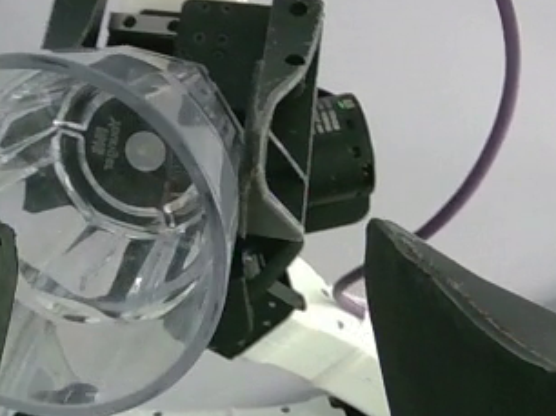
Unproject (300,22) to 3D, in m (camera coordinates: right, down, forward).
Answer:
(0.009, -0.073, 0.279)

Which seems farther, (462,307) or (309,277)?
(309,277)

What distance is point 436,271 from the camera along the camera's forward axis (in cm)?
11.5

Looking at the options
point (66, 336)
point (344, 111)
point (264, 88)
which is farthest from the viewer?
point (344, 111)

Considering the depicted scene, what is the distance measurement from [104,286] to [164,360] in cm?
2.8

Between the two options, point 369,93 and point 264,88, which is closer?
point 264,88

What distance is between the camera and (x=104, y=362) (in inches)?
6.35

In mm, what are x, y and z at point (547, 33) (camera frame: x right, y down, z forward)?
(271, -178, 747)

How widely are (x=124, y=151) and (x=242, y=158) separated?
0.044 metres

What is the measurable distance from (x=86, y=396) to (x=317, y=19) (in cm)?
17.9

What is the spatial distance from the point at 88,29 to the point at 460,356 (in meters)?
0.216

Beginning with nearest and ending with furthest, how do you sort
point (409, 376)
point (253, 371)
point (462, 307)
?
point (462, 307) < point (409, 376) < point (253, 371)

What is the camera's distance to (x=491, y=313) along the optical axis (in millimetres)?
98

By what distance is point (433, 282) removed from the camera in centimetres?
11.1

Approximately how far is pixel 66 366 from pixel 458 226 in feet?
2.337

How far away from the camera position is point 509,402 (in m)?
0.084

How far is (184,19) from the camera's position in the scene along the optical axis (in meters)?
0.293

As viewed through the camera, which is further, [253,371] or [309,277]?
[253,371]

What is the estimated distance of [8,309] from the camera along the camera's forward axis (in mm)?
141

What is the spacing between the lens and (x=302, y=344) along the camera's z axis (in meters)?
0.451

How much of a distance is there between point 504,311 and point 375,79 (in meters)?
0.674

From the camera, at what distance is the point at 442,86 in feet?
2.498

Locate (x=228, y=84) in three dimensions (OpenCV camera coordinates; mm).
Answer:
(-20, -50, 283)
